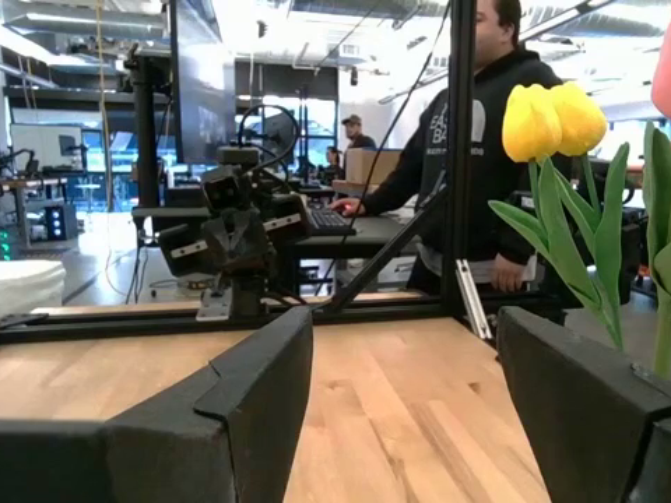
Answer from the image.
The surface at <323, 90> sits 538 centimetres from the camera.
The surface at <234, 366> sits 7 centimetres from the camera.
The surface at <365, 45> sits 522 centimetres from the camera.
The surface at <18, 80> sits 562 centimetres from the camera.
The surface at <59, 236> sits 546 centimetres from the camera.
